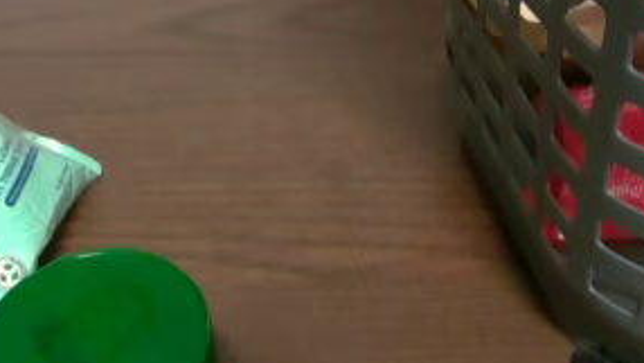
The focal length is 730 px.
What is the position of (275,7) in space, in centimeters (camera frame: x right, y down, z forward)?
(-3.5, -13.0, 54.2)

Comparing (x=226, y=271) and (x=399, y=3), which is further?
(x=399, y=3)

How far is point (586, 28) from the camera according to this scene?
23.9 cm

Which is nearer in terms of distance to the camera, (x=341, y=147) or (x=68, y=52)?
(x=341, y=147)

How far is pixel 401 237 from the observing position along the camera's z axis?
1.170 feet

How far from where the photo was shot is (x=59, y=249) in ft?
1.126

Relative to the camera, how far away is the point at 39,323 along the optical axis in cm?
20.4

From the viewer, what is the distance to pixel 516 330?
317 millimetres

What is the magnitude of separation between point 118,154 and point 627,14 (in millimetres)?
279

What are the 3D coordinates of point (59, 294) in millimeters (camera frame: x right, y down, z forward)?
(-78, 34, 212)

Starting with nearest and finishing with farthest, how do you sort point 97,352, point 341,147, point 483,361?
point 97,352
point 483,361
point 341,147

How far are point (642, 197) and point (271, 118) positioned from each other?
22.8 centimetres

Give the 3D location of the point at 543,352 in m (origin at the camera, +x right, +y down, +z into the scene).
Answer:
(0.085, 0.066, 0.309)

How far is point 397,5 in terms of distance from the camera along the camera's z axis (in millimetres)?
544

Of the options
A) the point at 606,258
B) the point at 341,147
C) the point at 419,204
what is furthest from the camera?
the point at 341,147

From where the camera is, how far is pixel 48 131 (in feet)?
1.362

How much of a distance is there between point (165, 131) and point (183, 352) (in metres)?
0.236

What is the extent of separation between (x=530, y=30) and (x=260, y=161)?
0.570ft

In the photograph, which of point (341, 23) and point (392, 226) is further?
point (341, 23)

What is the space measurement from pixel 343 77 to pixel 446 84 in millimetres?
63

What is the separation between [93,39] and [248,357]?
0.299 metres

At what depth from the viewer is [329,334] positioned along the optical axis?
312 mm

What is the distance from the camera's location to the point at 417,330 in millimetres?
315
